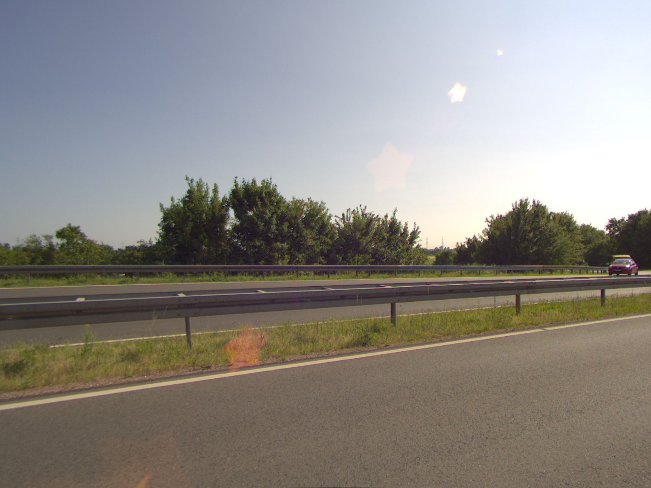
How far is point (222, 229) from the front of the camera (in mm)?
26019

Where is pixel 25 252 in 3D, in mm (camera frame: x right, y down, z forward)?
(-14707, 414, 20078)

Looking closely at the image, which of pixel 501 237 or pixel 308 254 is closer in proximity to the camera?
pixel 308 254

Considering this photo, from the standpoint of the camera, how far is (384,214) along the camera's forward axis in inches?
1330

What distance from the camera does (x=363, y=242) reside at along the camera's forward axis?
95.8 feet

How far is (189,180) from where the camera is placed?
24112mm

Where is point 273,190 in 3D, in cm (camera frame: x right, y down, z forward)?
(-327, -327, 2548)

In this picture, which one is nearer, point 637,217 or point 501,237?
point 501,237

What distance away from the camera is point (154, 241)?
22.4 meters

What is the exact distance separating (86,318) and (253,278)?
48.6 ft

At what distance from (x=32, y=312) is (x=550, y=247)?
43.8 metres

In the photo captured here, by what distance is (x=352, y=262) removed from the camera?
77.9 ft

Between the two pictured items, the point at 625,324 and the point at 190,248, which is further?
the point at 190,248

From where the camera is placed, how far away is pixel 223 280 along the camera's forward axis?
742 inches

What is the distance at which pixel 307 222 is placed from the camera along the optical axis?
2745 cm

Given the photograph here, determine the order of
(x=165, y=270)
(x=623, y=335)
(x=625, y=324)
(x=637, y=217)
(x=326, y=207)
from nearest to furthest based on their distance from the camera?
(x=623, y=335) < (x=625, y=324) < (x=165, y=270) < (x=326, y=207) < (x=637, y=217)

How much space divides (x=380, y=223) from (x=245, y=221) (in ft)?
34.6

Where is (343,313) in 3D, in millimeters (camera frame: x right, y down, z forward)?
(476, 1765, 10536)

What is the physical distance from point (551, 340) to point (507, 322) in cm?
187

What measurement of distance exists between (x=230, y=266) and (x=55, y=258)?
8675 millimetres

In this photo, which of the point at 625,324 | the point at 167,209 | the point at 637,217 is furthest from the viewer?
the point at 637,217

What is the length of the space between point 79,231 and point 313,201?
13.8 m

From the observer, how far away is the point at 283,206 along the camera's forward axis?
2592 cm
